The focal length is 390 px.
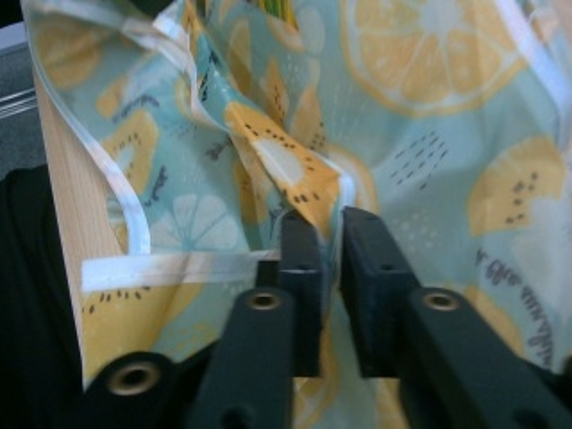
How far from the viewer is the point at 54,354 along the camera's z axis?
0.739ft

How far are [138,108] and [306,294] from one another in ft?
0.482

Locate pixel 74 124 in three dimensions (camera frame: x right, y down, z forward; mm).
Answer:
(-105, -45, 194)

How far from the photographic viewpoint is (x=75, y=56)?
0.206 meters

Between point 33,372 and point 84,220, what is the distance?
0.108m

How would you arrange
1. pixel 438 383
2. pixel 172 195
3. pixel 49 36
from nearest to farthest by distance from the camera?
1. pixel 438 383
2. pixel 172 195
3. pixel 49 36

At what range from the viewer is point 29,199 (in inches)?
10.32

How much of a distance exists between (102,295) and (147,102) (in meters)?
0.097

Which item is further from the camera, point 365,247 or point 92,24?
point 92,24

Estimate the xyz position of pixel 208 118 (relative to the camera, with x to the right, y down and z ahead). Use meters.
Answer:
(-0.034, -0.042, 0.173)

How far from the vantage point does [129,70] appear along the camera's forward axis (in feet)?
0.659

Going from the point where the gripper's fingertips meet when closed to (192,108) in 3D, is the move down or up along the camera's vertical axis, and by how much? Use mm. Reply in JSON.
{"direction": "up", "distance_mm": 55}

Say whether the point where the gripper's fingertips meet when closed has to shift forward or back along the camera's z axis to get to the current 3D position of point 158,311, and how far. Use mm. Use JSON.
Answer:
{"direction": "forward", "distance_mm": 21}

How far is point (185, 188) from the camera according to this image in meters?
0.162

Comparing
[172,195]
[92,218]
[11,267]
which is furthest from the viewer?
[11,267]

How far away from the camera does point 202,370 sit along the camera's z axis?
62 millimetres

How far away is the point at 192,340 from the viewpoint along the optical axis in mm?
132

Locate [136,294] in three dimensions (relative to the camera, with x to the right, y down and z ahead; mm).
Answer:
(-50, 27, 131)

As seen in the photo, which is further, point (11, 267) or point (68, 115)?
point (11, 267)

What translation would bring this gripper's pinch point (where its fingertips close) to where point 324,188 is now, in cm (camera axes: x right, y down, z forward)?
(0.0, -1.4, 0.2)

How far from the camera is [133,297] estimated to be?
0.428 ft

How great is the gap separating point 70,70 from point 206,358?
20.1 centimetres

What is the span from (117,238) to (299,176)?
3.99 inches

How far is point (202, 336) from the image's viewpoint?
13.2 centimetres

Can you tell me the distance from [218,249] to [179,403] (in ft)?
0.309

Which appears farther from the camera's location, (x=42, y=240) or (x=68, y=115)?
(x=42, y=240)

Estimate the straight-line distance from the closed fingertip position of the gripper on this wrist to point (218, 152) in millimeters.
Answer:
76
